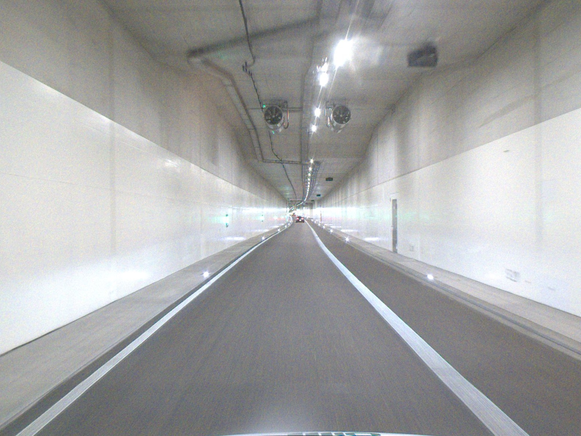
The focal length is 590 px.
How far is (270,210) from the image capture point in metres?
62.6

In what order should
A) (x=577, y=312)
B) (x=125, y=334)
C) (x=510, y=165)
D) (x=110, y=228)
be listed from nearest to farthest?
(x=125, y=334) < (x=577, y=312) < (x=110, y=228) < (x=510, y=165)

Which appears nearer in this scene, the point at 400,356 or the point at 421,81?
the point at 400,356

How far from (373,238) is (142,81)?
22.2 m

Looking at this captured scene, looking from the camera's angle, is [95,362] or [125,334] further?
[125,334]

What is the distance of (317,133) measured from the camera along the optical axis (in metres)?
32.2

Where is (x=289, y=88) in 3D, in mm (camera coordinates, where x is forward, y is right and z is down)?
(21407, -21, -4514)

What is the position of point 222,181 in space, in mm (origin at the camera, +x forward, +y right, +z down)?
(25890, -3005, -1517)

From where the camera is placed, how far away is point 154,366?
6.21 m

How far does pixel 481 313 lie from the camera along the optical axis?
9187mm

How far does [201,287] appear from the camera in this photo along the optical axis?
1307 centimetres

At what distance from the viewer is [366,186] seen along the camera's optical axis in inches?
1387

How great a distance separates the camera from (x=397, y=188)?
2461 centimetres

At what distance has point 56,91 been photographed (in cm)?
779

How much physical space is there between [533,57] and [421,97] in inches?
364

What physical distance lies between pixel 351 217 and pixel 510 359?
132 ft

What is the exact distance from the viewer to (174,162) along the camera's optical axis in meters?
15.5

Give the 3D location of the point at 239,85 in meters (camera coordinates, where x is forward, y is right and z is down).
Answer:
(20.68, -1.81, -4.45)

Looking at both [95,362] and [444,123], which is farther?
[444,123]

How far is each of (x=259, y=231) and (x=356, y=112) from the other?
878 inches

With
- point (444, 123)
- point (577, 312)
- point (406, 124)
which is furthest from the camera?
point (406, 124)

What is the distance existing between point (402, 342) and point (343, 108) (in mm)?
16860

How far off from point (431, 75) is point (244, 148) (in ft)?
58.4
